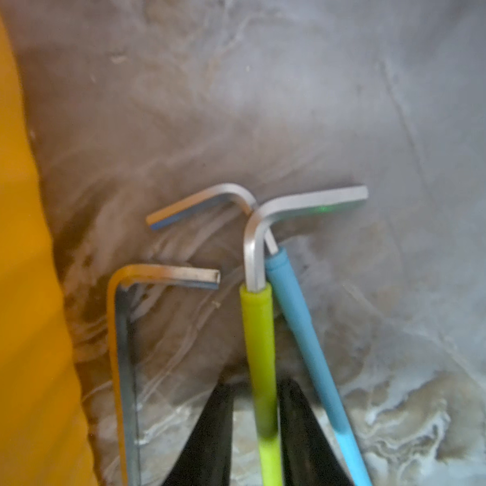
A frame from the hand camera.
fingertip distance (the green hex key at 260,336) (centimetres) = 3
